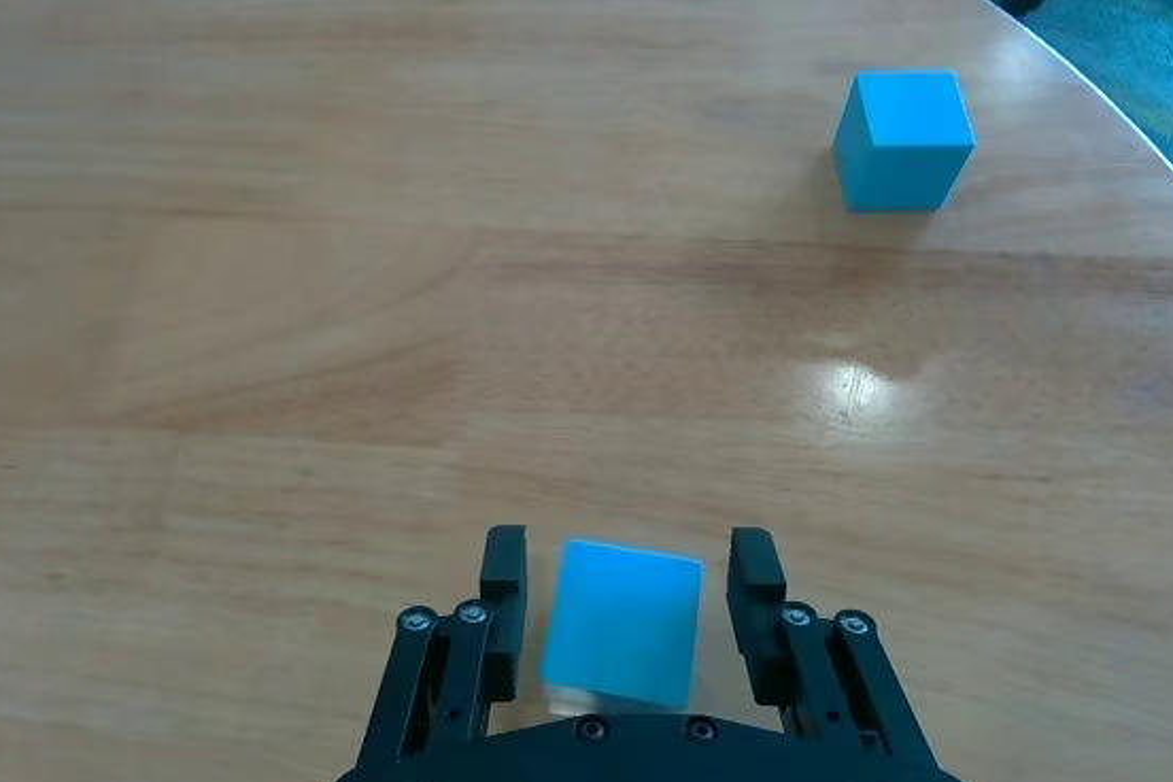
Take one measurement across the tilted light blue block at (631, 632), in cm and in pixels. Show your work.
Real size ≈ 3.1 cm
Edge pixels: (549, 625), (697, 639)
Size in pixels = √((697 − 549)² + (639 − 625)²) = 149 px
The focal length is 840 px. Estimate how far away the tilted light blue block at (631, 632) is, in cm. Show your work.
Distance from the camera = focal length × real size ÷ size in pixels = 840 × 3.1 ÷ 149 = 17.5 cm
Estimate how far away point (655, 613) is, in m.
0.173
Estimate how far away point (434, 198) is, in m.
0.271
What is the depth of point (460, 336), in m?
0.244
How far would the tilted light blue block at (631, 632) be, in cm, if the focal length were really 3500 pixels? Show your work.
Distance from the camera = focal length × real size ÷ size in pixels = 3500 × 3.1 ÷ 149 = 72.8 cm
